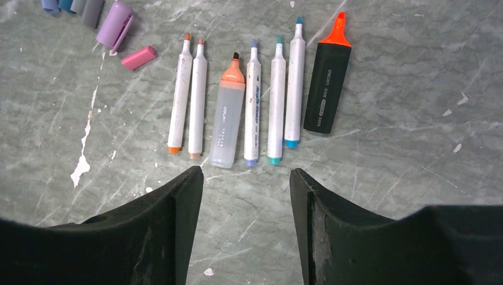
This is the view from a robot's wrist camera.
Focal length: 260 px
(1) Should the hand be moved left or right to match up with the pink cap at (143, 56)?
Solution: Looks like left.
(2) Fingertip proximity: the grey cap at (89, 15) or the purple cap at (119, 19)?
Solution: Pretty sure it's the purple cap.
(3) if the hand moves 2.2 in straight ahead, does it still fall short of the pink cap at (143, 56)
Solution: yep
